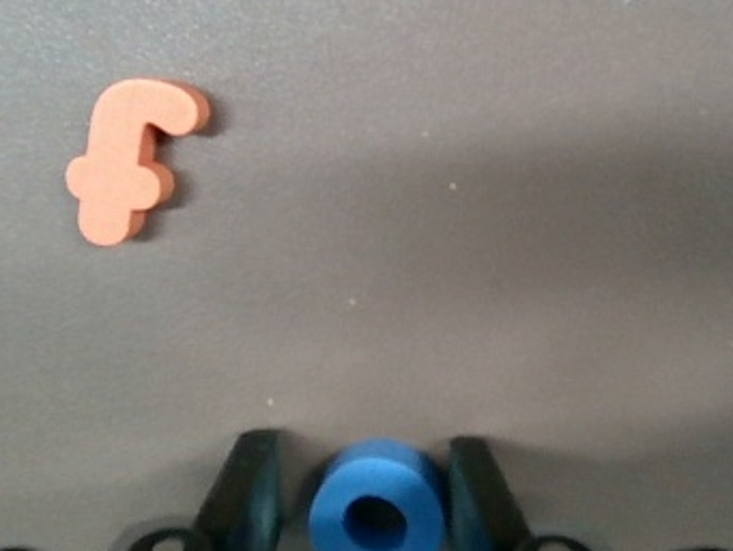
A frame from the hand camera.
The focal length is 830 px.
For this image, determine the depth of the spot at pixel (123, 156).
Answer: 14.5cm
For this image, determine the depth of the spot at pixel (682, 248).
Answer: 14.4cm
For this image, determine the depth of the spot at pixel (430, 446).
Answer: 15.8cm
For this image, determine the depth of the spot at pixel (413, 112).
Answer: 14.5cm
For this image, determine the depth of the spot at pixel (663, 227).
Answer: 14.3cm
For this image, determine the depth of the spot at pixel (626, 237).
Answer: 14.5cm
